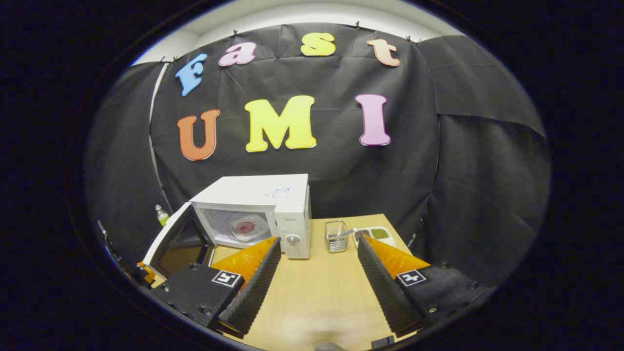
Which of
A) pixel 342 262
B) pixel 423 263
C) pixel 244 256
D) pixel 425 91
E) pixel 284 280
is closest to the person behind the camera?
pixel 423 263

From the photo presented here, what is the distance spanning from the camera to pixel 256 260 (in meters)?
0.096

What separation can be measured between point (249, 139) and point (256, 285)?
2.483ft

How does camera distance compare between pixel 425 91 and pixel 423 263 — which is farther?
pixel 425 91

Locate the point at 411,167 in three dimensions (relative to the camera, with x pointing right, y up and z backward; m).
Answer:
(0.541, 0.078, -0.730)

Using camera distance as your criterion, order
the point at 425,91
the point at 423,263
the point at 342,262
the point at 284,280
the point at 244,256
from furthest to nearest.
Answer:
1. the point at 425,91
2. the point at 342,262
3. the point at 284,280
4. the point at 244,256
5. the point at 423,263

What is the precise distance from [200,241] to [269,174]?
0.503 m

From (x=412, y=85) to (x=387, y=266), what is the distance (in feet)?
3.031

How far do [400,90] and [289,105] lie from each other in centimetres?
58.1

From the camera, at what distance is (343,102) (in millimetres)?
644

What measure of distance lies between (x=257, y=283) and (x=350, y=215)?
837 mm

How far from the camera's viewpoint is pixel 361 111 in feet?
2.135

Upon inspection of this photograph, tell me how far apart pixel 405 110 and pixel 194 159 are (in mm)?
1173

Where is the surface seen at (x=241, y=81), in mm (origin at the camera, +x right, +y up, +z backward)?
(-372, 574, -580)

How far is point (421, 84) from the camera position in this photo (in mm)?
530

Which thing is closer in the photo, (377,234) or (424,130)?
(377,234)

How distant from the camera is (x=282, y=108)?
2.176 feet

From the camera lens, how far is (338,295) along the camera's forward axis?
31.8 centimetres

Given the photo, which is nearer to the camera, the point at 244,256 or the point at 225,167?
the point at 244,256

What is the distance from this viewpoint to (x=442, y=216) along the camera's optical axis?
63.7 cm

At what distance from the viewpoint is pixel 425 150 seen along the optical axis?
0.681 m

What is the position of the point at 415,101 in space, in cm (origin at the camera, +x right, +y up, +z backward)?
(53.9, 46.8, -58.5)

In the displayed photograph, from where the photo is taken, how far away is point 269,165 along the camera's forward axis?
0.763 meters
